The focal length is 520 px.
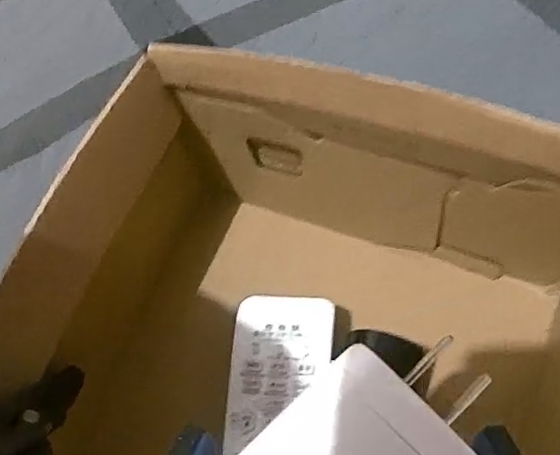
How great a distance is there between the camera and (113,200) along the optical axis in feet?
0.729

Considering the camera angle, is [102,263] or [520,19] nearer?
[102,263]

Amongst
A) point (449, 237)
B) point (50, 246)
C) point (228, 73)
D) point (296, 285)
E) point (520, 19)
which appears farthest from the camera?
point (520, 19)

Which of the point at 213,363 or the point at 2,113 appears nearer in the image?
the point at 213,363

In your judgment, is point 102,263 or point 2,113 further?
point 2,113

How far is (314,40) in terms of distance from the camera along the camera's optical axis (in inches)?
15.43

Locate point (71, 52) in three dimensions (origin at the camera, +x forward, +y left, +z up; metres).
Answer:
(0.436, 0.193, 0.164)

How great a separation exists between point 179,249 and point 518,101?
0.248 m

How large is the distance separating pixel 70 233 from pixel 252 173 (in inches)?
4.28

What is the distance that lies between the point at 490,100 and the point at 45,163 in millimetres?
323

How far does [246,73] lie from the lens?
0.703 ft

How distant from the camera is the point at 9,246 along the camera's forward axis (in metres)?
0.328

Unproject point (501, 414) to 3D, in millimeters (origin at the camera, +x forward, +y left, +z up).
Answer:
(224, -106, -89)

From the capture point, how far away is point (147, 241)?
0.850 ft

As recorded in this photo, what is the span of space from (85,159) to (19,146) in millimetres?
218

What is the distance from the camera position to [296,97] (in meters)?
0.213

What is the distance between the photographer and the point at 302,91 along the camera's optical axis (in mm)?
209

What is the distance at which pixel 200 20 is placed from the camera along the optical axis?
0.432m

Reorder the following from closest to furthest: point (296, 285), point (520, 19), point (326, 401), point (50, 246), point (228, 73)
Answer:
1. point (326, 401)
2. point (50, 246)
3. point (228, 73)
4. point (296, 285)
5. point (520, 19)

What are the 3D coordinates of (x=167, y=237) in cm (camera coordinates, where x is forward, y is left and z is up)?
(28.0, 6.1, -0.5)

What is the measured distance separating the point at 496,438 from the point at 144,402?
20.6 cm

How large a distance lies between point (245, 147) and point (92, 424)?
0.538 ft

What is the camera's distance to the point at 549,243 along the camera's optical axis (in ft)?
0.723
